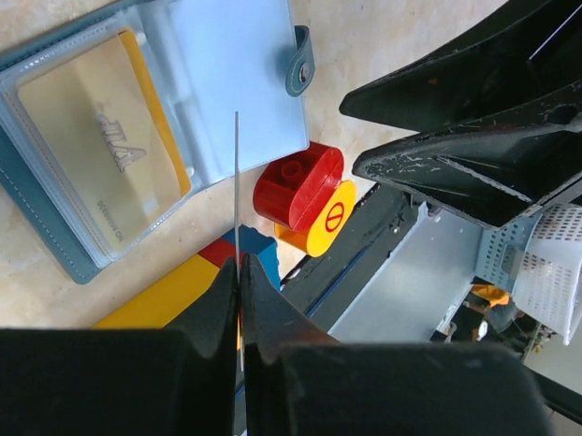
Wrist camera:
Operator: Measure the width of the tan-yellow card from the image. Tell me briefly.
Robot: The tan-yellow card: about 5.2 centimetres.
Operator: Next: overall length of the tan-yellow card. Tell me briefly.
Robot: About 8.3 centimetres, I think.
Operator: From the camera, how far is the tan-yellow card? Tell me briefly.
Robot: Somewhere near 16.1 centimetres.
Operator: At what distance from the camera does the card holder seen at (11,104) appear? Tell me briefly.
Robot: Roughly 14.1 centimetres from the viewpoint.
